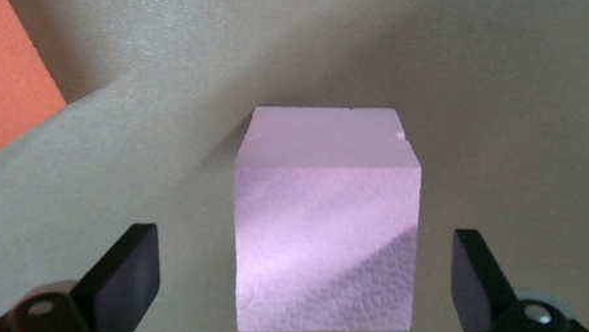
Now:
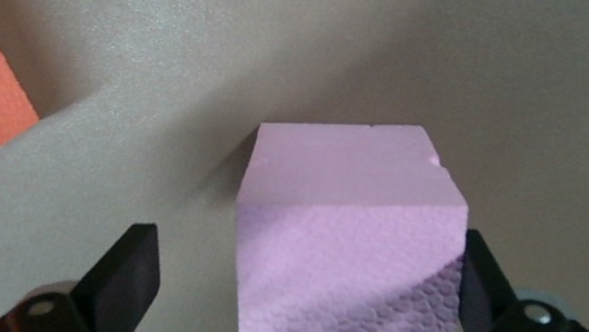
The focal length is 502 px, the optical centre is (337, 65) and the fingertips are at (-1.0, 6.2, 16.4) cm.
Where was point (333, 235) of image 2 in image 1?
[312, 191]
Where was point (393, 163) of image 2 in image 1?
[365, 137]
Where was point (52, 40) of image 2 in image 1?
[77, 36]
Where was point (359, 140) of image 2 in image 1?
[339, 119]
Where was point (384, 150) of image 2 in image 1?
[359, 127]
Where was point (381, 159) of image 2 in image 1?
[355, 134]
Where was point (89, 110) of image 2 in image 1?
[109, 96]
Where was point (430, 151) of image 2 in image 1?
[398, 128]
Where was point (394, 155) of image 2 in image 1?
[367, 131]
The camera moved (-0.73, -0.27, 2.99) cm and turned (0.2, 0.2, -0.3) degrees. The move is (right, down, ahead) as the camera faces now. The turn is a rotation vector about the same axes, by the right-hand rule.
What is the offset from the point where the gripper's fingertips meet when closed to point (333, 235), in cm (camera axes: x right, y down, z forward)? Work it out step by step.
Match in image 1: (312, 191)
Lens distortion: small
Corrected for the turn = (312, 191) rotated by (-0.2, -0.2, 0.3) degrees = (310, 193)
Parallax in y = 193 - 235 = -42 px
Pixels from centre = 193 - 65 = 128 px
Depth = (focal length * move down - pixels from centre * move ahead) / parallax = (502 * (-0.27) - 128 * 2.99) / (-42) = (-135.54 - 382.72) / (-42) = -518.26 / (-42) = 12.3 cm
Right of the camera = (x - centre x) * depth / focal length = (333 - 337) * 12.3 / 502 = -0.1 cm
Down from the camera = (y - centre y) * depth / focal length = (235 - 65) * 12.3 / 502 = 4.2 cm
Offset = (right, down, depth) - fingertips = (-0.1, 4.2, 12.3) - (-1.0, 6.2, 16.4) = (0.9, -2.0, -4.1) cm
Between the fingers? no
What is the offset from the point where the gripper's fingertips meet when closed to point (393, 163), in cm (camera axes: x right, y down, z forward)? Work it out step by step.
Match in image 1: (365, 137)
Lens distortion: small
Corrected for the turn = (365, 137) rotated by (-0.2, -0.2, 0.3) degrees = (363, 139)
Parallax in x = 363 - 393 = -30 px
Pixels from centre = 363 - 337 = 26 px
Depth = (focal length * move right - pixels from centre * move ahead) / parallax = (502 * (-0.73) - 26 * 2.99) / (-30) = (-366.46 - 77.74) / (-30) = -444.2 / (-30) = 14.8 cm
Right of the camera = (x - centre x) * depth / focal length = (393 - 337) * 14.8 / 502 = 1.7 cm
Down from the camera = (y - centre y) * depth / focal length = (163 - 65) * 14.8 / 502 = 2.9 cm
Offset = (right, down, depth) - fingertips = (1.7, 2.9, 14.8) - (-1.0, 6.2, 16.4) = (2.7, -3.3, -1.6) cm
Between the fingers? no
